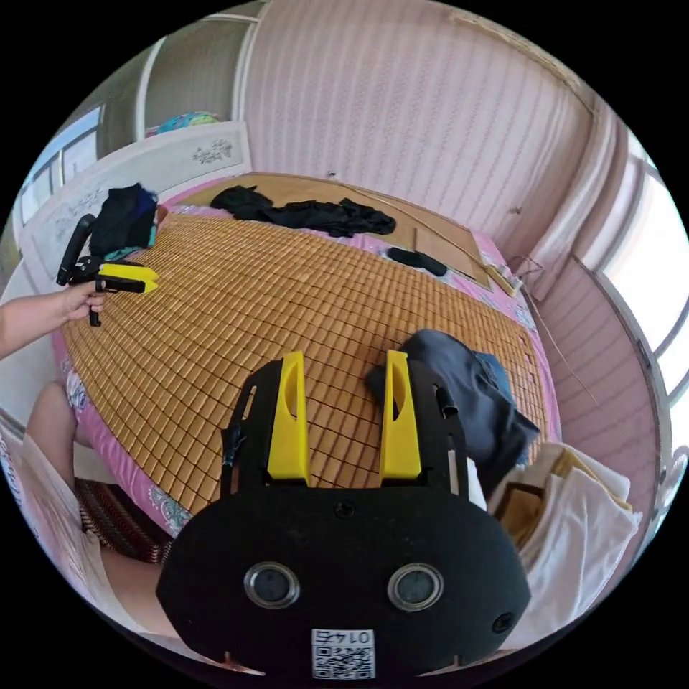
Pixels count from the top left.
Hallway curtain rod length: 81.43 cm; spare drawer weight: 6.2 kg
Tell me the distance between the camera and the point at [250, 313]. Approx. 41.4 centimeters.
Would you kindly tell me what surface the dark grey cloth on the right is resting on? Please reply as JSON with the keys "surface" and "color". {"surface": "woven tile-style mat on a bed", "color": "golden brown"}
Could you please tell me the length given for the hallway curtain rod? The hallway curtain rod's length is given as 81.43 cm.
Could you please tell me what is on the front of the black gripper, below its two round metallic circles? A white label with a QR code.
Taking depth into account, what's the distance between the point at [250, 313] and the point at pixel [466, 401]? Approx. 45.5 centimeters.
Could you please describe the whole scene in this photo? A fisheye view shows a bed in a room with pale pink striped walls and bright windows on the right. Several dark garments or cloths lie on and around the bed, with pale fabric at the lower right. A black gripper with yellow jaws is in the foreground, and a person's hand holds a similar device on the left.
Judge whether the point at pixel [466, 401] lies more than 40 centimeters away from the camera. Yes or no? No.
